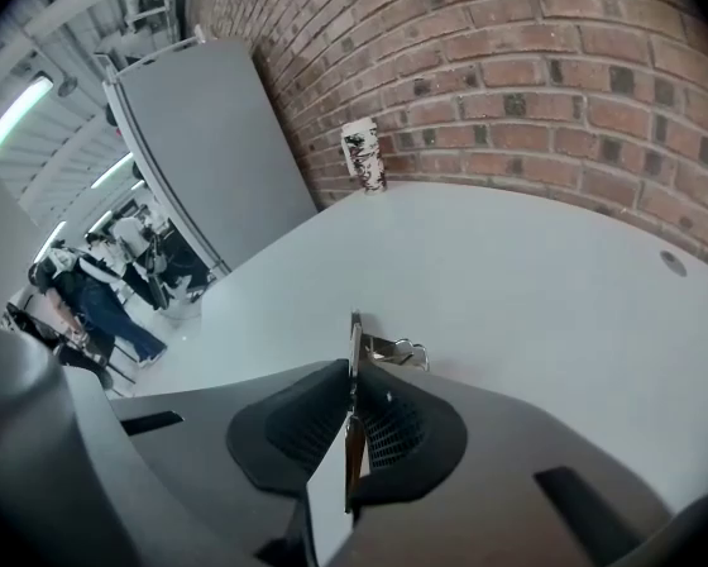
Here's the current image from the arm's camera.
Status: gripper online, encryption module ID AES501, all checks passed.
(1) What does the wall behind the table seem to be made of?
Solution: The wall seems to be made of bricks.
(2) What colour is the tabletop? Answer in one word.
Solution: White
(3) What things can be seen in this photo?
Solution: I can see a gripper holding a metal clip, a white table, a patterned cup, a brick wall, a tall grey panel or cabinet, and some people in the background.
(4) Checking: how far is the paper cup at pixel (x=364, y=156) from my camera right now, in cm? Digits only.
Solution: 39.4
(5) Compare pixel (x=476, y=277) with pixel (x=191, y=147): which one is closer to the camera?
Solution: pixel (x=476, y=277)
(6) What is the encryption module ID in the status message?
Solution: The encryption module ID is AES501.
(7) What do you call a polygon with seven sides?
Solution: A heptagon
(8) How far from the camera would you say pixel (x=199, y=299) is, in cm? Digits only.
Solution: 191.1
